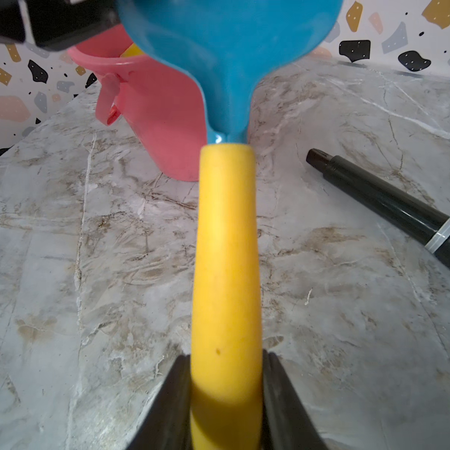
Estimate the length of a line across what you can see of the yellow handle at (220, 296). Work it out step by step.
Physical size ≈ 1.9 cm
Edge pixels: (193, 296), (260, 296)
Size in the image = 260 - 193 = 67 px
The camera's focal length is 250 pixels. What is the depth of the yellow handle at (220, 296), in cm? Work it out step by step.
Depth = focal length * physical size / size in the image = 250 * 1.9 / 67 = 7.1 cm
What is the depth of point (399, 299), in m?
0.25
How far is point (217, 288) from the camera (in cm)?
7.1
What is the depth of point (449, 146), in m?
0.33
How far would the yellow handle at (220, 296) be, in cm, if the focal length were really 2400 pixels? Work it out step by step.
Depth = focal length * physical size / size in the image = 2400 * 1.9 / 67 = 68.1 cm
